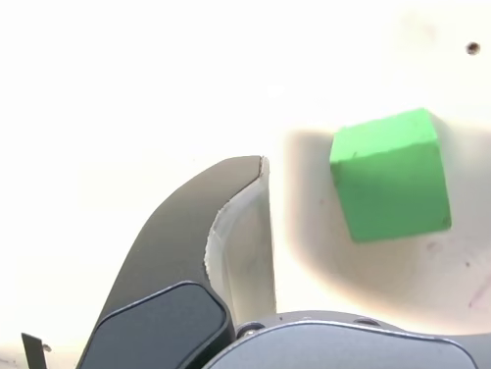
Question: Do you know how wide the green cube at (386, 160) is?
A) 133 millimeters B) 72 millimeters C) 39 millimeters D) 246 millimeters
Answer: C

